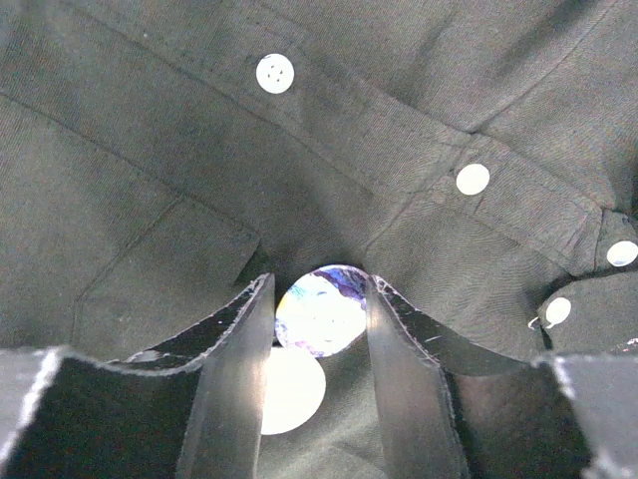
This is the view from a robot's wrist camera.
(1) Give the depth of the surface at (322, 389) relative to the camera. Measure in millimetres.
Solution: 156 mm.
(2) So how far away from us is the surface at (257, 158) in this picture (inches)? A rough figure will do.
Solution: 5 in.
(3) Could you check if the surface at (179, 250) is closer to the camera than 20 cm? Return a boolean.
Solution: True
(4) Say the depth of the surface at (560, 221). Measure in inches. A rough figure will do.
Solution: 6 in.
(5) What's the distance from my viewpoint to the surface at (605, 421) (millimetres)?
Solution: 31 mm.
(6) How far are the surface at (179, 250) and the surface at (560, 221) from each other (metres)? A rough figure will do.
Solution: 0.14 m.
